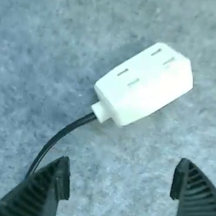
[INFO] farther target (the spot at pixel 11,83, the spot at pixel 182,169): The spot at pixel 11,83
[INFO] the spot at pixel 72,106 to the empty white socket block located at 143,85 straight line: 4.7 cm
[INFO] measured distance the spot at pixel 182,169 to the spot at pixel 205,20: 10.7 cm
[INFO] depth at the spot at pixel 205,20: 17.6 cm
